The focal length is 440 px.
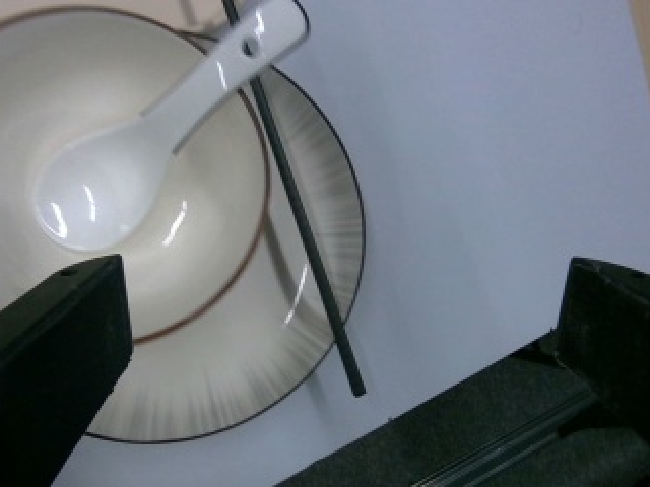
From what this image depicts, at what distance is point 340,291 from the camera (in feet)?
0.72

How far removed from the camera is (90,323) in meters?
0.07

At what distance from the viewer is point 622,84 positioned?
0.30 m

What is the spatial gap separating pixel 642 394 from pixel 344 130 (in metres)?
0.19

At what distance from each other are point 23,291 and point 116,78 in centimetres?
8.8

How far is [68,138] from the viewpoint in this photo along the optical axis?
172mm

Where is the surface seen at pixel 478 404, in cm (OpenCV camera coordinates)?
(35.4, 37.4, 103.8)

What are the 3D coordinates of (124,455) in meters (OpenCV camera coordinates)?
(-0.100, 0.107, 0.216)

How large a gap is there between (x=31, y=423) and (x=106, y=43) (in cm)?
13.5

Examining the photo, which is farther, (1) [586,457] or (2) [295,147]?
(1) [586,457]

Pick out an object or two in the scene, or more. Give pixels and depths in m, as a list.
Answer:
- chopstick (305,238): 0.209 m
- table cover (504,153): 0.273 m

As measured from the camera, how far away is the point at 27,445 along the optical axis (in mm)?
59

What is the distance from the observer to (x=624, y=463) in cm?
119.4

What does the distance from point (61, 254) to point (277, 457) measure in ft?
0.50

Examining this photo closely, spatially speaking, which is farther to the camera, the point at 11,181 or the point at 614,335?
the point at 11,181

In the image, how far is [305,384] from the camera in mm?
242

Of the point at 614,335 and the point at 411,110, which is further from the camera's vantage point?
the point at 411,110

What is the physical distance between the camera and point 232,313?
0.22 meters
